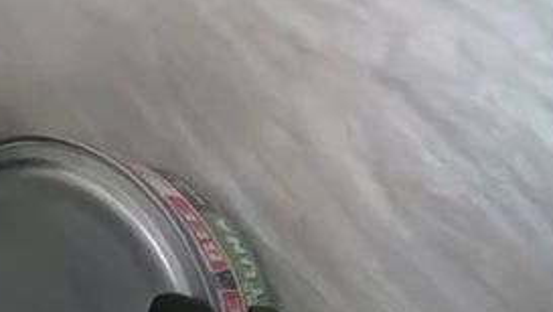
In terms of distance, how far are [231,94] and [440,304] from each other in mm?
54

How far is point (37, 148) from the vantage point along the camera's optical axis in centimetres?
11.9

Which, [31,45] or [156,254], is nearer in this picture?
[156,254]

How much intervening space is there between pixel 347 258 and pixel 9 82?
0.094m

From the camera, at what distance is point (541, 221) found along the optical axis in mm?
103

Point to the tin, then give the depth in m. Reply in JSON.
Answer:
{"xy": [213, 280], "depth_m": 0.104}

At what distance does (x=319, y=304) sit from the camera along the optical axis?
115mm

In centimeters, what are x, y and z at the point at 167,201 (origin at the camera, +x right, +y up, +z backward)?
(-1.9, -0.8, -11.1)

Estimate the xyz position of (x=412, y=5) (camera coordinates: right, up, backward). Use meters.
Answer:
(0.021, 0.025, -0.116)

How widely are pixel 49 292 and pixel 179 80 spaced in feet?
0.163

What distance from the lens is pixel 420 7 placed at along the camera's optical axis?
115 mm

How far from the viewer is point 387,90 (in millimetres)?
116

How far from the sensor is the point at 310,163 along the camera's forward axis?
11.9cm

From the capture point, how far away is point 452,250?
4.24 inches

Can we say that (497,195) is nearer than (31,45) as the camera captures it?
Yes

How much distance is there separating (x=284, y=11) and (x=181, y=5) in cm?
2.3

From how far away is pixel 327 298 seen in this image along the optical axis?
0.377ft
